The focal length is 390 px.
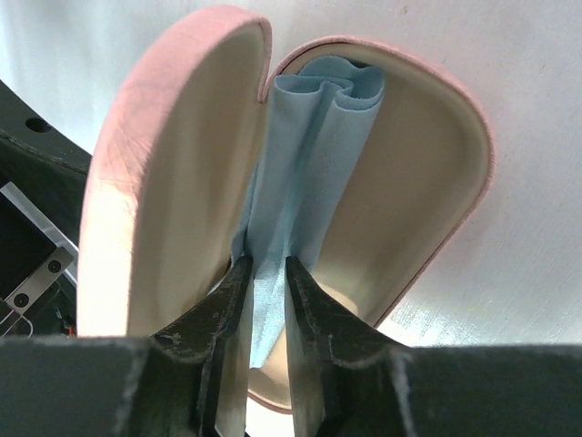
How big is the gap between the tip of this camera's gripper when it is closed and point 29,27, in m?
0.235

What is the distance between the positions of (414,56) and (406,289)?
0.228ft

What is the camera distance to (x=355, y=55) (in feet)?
0.347

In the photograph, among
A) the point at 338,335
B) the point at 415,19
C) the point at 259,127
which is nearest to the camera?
the point at 338,335

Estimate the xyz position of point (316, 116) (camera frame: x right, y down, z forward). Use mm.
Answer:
(7, -28, 110)

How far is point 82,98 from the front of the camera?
228mm

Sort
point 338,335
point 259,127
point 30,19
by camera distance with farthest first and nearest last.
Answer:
point 30,19 > point 259,127 > point 338,335

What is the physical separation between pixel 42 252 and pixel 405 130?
6.52 inches

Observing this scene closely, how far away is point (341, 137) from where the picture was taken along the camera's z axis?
4.36 inches

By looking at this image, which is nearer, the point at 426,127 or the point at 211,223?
the point at 426,127

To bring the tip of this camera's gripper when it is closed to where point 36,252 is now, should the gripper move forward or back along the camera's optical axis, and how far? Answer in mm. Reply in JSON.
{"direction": "forward", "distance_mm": 24}

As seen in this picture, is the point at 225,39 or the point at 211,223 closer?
the point at 225,39

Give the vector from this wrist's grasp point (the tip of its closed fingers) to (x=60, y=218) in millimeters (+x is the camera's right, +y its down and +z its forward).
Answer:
(-89, -17, 11)

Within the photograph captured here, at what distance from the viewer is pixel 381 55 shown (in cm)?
10.4

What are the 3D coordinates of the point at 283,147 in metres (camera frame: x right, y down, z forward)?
(-0.002, -0.021, 0.116)

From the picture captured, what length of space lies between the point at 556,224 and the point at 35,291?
19.4 centimetres

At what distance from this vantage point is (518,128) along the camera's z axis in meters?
0.094

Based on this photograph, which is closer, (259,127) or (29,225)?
(259,127)

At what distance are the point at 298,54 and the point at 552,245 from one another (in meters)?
0.085

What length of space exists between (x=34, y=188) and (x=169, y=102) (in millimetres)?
107

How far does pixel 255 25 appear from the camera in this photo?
0.328 ft

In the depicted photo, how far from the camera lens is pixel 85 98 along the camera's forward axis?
0.226 meters

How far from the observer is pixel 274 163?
119mm

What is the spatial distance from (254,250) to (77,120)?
0.176 metres

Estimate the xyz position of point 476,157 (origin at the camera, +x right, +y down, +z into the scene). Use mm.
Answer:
(48, -16, 102)

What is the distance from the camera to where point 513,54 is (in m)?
0.090

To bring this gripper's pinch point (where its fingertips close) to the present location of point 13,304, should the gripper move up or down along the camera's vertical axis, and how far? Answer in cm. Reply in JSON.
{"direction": "down", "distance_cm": 1.9}
